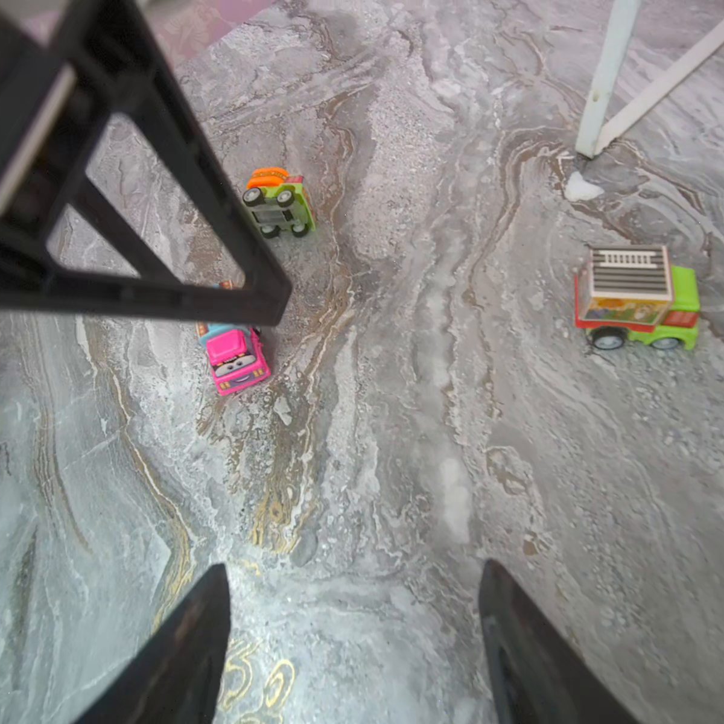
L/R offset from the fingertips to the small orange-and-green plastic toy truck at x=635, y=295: right 11.4 cm
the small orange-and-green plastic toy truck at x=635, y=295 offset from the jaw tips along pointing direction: 9.5 cm
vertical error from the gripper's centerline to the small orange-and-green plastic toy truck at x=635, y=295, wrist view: up 3.5 cm
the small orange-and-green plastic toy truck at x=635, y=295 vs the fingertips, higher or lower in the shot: higher
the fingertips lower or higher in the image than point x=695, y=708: higher
